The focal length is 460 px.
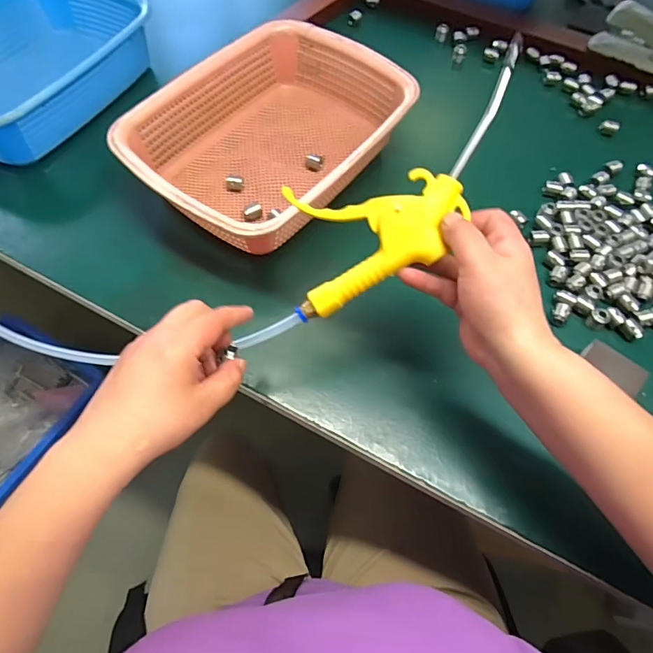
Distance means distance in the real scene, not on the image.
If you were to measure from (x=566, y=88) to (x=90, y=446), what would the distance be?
0.702 metres

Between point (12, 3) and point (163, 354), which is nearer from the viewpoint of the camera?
point (163, 354)

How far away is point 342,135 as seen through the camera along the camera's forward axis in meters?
0.554

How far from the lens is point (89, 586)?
2.860ft

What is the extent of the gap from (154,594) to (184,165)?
1.632ft

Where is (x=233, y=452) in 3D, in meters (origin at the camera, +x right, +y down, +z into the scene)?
(-0.141, 0.192, 0.693)

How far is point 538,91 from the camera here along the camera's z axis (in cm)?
64.3

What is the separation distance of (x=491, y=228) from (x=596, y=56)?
501 mm

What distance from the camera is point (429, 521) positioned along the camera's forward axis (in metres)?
0.549

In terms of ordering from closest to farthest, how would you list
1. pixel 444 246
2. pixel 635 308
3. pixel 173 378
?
pixel 173 378 → pixel 444 246 → pixel 635 308

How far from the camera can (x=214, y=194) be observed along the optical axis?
512mm

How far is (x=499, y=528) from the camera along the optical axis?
356 mm

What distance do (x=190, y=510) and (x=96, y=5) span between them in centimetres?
71.7

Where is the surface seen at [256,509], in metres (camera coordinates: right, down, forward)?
(-0.085, 0.222, 0.556)

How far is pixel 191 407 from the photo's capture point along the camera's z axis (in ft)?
0.952

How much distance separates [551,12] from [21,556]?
1.045 m

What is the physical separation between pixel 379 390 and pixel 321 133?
33.4 cm

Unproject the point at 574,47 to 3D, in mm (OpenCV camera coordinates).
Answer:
(351, -395, 647)

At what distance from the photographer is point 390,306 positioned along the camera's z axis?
599 mm

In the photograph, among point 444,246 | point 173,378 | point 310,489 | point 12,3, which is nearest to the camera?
point 173,378

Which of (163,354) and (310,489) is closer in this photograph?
(163,354)

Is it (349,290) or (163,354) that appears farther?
(349,290)

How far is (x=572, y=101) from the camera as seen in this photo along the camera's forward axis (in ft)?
2.001
